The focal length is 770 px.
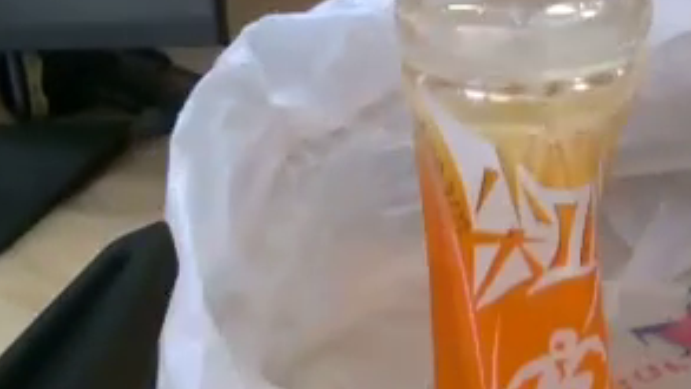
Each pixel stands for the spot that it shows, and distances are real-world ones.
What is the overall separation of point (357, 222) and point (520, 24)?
0.156 meters

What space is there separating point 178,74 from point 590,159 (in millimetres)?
509

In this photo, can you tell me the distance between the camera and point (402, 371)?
0.315 meters

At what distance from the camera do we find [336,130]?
0.911 feet

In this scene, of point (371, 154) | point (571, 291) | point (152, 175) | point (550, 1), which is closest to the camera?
point (550, 1)

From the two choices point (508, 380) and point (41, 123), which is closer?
point (508, 380)

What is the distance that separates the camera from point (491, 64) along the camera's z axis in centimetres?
17.9

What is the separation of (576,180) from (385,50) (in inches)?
4.25

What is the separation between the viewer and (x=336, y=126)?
0.910 feet

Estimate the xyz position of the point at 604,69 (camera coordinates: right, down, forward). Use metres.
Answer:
(0.060, -0.029, 0.177)

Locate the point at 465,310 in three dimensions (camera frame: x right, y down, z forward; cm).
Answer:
(3.4, 3.3, 21.5)

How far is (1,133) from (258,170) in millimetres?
444

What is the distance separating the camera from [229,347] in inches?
8.72

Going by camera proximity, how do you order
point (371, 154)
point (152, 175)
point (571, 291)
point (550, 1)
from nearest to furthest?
point (550, 1)
point (571, 291)
point (371, 154)
point (152, 175)

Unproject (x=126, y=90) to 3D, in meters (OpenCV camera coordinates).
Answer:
(-0.176, -0.082, 0.658)

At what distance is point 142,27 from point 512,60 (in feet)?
1.068

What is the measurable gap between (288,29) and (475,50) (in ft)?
0.300

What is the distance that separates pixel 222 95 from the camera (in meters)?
0.240

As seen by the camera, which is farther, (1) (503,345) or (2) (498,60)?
(1) (503,345)

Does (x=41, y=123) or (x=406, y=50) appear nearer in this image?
(x=406, y=50)

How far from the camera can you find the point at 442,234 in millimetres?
209

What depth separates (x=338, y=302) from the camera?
1.075ft

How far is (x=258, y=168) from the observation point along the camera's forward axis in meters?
0.248
